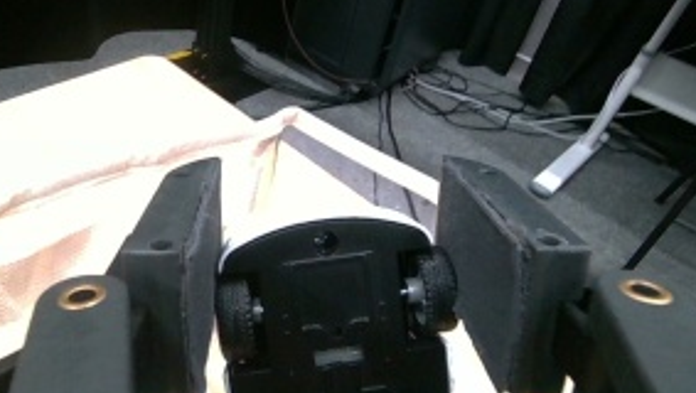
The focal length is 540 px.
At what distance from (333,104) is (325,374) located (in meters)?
1.648

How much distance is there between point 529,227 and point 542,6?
6.810 feet

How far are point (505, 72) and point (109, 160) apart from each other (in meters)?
2.055

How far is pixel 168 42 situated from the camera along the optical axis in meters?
1.665

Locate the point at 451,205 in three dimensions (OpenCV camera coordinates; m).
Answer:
(0.018, 0.001, 0.098)

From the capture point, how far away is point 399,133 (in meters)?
1.685

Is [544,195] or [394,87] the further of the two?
[394,87]

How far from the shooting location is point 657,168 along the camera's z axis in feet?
6.049

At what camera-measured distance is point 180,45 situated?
5.468ft

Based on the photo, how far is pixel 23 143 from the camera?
17.85 inches

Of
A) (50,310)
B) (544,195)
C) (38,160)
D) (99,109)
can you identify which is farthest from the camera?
(544,195)

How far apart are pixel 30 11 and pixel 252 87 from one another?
0.662m

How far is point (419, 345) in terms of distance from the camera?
0.096 metres

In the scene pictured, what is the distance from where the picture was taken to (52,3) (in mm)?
1292

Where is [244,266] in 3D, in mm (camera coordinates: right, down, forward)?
(-18, 12, 90)

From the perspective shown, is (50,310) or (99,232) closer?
(50,310)

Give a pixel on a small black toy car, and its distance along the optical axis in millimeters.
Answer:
(330, 345), 93 millimeters

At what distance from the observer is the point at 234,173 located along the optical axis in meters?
0.284
